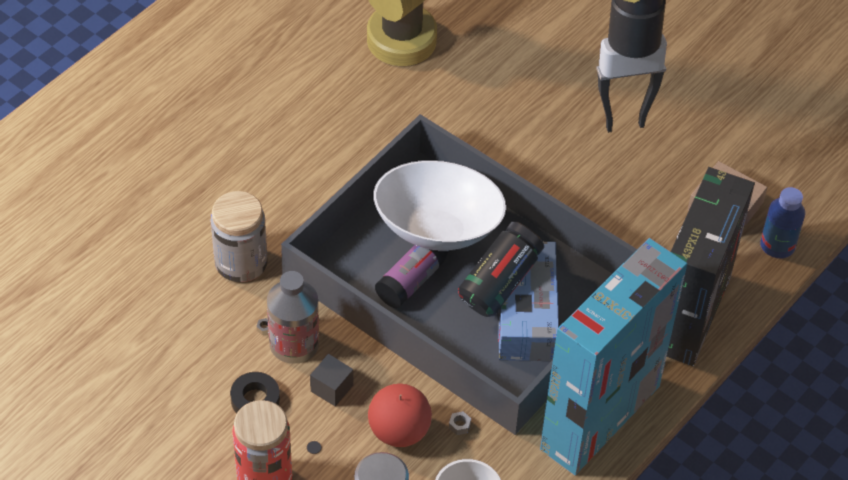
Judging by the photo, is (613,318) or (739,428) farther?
(739,428)

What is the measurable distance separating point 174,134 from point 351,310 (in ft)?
1.384

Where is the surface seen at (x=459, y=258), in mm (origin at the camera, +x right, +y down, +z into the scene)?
(49, 26, 2760)

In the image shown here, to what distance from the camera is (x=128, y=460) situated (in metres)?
2.555

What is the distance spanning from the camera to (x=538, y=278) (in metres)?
2.672

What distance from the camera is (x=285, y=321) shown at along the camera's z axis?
2.573m

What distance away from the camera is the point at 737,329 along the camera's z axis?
270.5cm

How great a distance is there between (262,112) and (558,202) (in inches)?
18.82

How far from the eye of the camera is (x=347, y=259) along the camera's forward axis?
9.033 ft

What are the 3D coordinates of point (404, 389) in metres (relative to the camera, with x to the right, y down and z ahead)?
(-0.025, 0.191, 2.545)

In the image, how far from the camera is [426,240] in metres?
2.639

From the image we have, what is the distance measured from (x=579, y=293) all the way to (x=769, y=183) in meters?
0.348

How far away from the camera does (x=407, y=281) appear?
268.4cm

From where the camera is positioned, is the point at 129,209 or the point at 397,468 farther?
the point at 129,209

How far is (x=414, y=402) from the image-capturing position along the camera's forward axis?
2.534 meters

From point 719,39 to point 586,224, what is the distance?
0.479 metres

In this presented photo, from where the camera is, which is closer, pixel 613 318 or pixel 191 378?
pixel 613 318
